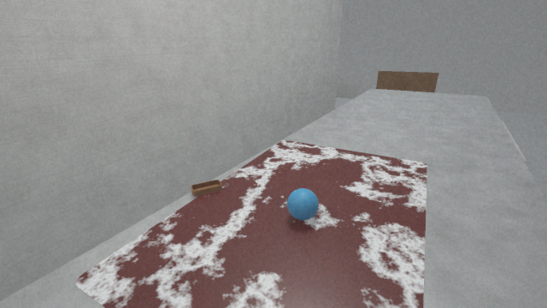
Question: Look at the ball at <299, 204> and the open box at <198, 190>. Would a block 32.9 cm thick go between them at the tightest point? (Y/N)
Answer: N.

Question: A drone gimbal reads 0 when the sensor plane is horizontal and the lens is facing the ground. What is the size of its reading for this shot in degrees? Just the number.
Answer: 67

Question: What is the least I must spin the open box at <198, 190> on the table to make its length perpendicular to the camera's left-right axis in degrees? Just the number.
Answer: 65

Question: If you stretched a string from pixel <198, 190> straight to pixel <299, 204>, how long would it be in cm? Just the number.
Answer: 23.2

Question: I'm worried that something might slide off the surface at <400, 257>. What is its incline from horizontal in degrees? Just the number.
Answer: 0

